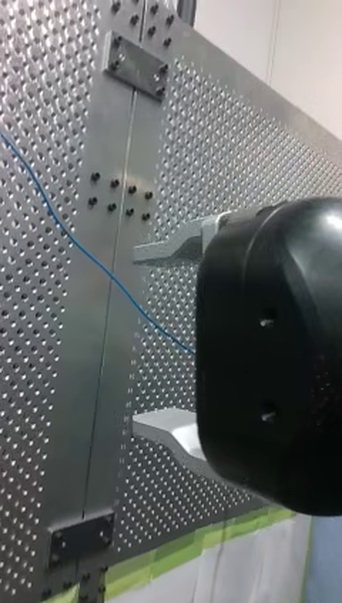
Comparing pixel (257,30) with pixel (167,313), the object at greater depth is pixel (257,30).
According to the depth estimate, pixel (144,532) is 66.2 cm from the camera.
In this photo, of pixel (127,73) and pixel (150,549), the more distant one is pixel (150,549).
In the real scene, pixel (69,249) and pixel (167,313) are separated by 19.3 cm, point to point.
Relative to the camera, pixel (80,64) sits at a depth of 51.5 cm.
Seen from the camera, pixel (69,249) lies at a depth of 52.8 cm.
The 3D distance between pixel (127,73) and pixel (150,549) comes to 68.7 cm.
